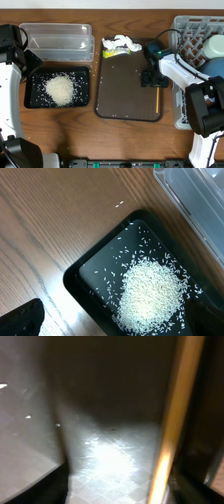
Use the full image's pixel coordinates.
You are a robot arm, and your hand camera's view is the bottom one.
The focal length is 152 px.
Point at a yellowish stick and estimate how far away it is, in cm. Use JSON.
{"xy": [177, 406], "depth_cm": 7.5}
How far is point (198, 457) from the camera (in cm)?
8.9
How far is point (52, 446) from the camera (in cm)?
9.0
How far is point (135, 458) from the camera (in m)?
0.09
